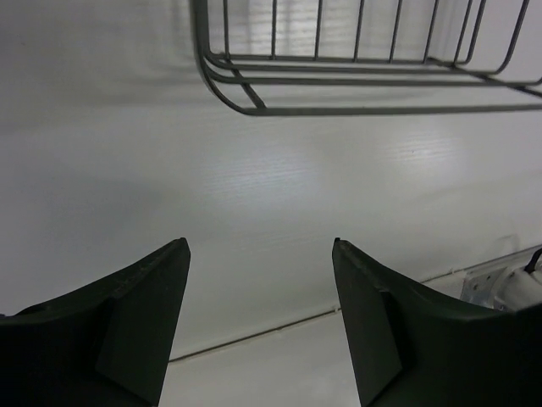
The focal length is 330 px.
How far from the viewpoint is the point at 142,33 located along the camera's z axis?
19.6cm

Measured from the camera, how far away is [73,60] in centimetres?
18.9

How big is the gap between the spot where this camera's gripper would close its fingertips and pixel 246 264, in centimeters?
14.8

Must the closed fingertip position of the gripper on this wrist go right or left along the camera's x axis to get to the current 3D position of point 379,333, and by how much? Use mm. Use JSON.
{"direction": "right", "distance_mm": 33}

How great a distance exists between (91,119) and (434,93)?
27.0 cm

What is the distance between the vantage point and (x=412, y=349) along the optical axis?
6.4cm

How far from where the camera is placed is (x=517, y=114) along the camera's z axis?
0.333 meters

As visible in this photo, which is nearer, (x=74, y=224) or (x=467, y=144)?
(x=74, y=224)

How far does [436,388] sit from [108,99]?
218mm

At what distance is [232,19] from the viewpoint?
8.22 inches

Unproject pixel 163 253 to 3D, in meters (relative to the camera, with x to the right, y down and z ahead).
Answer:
(-0.041, 0.018, 0.121)

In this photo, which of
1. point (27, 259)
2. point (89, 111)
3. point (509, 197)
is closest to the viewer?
point (89, 111)

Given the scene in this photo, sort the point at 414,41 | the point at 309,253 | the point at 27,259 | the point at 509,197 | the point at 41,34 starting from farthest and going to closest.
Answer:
1. the point at 509,197
2. the point at 309,253
3. the point at 414,41
4. the point at 27,259
5. the point at 41,34

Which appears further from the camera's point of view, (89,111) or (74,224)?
(74,224)

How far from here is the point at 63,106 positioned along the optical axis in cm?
19.7

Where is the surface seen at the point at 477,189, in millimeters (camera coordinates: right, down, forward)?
(221, -16, 359)

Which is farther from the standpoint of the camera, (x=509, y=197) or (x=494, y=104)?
(x=509, y=197)

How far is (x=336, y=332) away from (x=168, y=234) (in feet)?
0.726

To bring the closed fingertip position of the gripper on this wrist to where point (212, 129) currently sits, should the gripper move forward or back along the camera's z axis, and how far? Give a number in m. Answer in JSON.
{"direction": "forward", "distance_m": 0.085}

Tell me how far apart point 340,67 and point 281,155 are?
0.079m

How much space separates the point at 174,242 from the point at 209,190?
0.119 metres

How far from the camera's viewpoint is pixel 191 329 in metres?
0.300

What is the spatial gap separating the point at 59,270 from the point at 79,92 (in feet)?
0.416

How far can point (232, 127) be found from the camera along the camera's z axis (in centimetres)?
23.8

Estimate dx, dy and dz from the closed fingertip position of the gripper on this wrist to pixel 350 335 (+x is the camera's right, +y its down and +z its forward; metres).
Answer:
(0.033, 0.027, -0.035)

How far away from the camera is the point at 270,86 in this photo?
0.235 m

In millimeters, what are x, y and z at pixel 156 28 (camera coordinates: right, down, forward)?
(-71, -105, 197)
